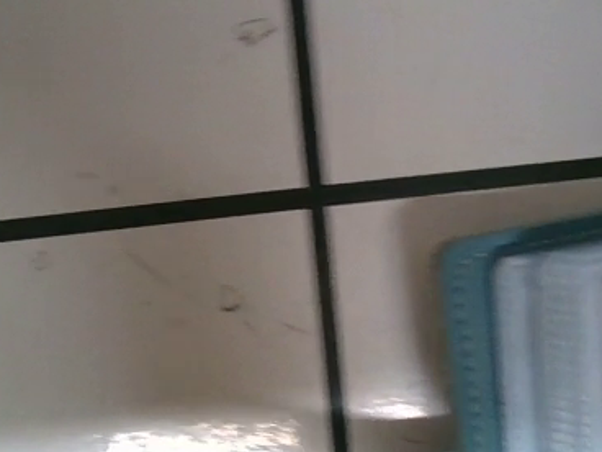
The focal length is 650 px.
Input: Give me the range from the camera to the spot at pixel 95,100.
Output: 11.7 cm
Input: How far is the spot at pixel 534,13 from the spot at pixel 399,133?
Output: 3.2 cm
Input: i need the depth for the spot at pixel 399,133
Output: 12.0 cm
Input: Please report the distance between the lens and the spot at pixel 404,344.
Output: 12.6 cm
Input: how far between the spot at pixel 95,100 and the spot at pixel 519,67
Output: 7.7 cm
